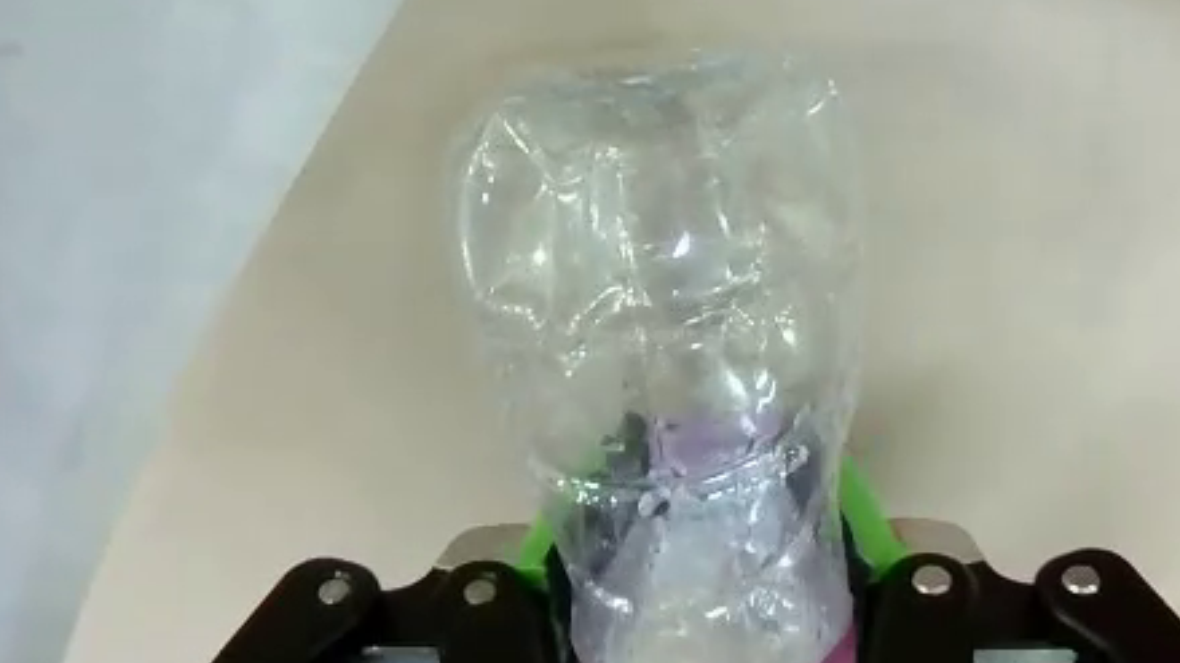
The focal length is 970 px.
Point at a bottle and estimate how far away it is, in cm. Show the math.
Location: (658, 218)
Edges: (518, 432), (845, 424)
Size in pixels = sqrt((845 - 518)^2 + (432 - 424)^2) = 327 px
Physical size: about 4.4 cm
Distance from the camera = focal length * physical size / size in pixels = 970 * 4.4 / 327 = 13.1 cm
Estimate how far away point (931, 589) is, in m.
0.103
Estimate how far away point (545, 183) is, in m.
0.129
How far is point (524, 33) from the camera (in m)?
0.137
